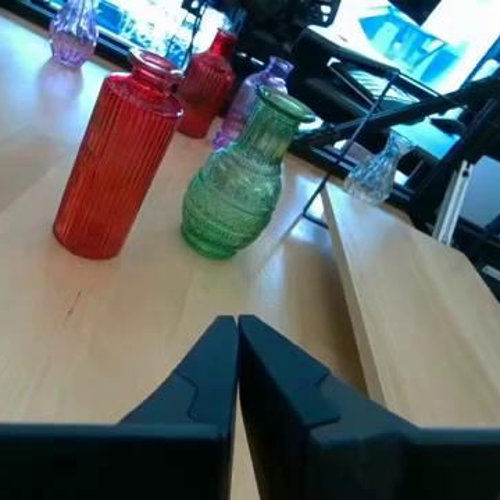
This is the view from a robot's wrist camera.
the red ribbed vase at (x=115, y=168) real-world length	5.5 inches
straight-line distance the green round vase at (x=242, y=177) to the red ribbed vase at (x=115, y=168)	4.2 inches
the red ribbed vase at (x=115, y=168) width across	1.9 inches
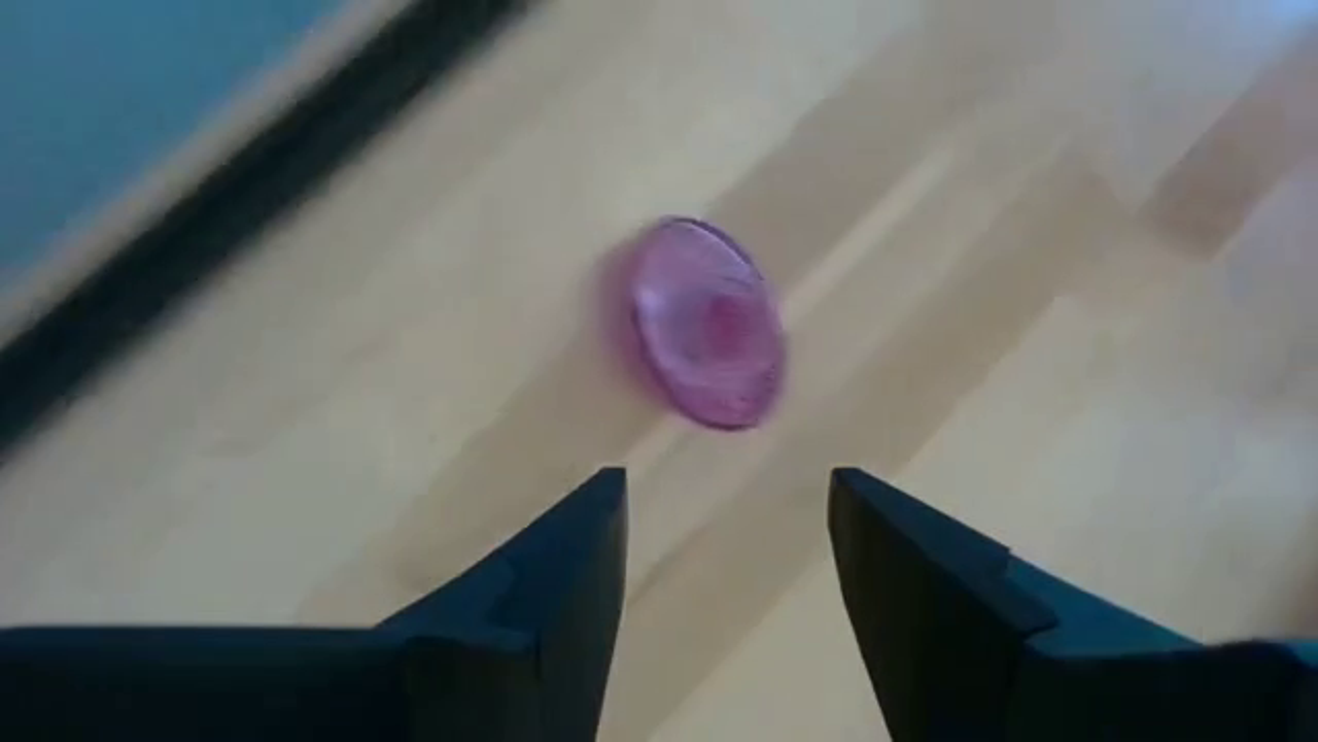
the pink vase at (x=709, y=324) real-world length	2.5 inches
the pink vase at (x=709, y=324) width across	1.7 inches
